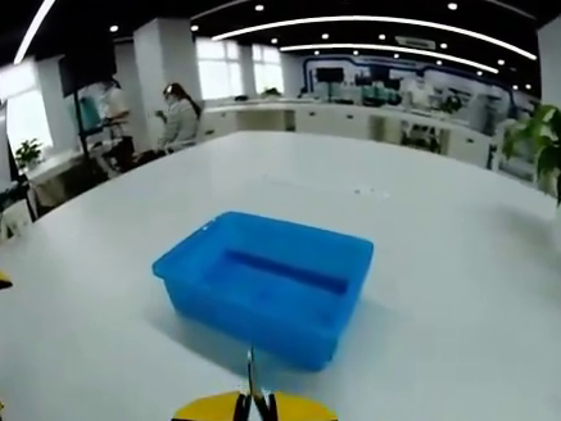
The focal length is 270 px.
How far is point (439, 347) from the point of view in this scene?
0.185 metres

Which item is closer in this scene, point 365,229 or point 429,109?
point 365,229

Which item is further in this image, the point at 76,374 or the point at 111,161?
the point at 111,161

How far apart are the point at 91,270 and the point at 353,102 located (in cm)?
569.2

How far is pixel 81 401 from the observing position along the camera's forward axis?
0.132 meters

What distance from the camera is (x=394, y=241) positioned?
13.31 inches

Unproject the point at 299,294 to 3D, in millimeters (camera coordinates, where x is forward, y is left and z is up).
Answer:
(251, -19, -80)

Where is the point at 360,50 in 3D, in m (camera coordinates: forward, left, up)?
(5.205, -1.832, 3.673)

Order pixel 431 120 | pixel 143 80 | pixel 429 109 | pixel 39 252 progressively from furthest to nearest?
1. pixel 429 109
2. pixel 143 80
3. pixel 431 120
4. pixel 39 252

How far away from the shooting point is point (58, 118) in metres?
3.005

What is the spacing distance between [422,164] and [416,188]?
0.231m

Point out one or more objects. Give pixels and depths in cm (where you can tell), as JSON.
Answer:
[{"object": "tub", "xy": [263, 284], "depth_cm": 26.4}, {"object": "tweezers", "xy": [250, 371]}]

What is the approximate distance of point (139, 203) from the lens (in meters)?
0.496

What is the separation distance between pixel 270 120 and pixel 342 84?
2.408 metres

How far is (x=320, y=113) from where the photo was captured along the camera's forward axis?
260.0 cm

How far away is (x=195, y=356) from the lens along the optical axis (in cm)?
18.7

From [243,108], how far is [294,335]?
3.361 meters

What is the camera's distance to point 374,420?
13.5 centimetres
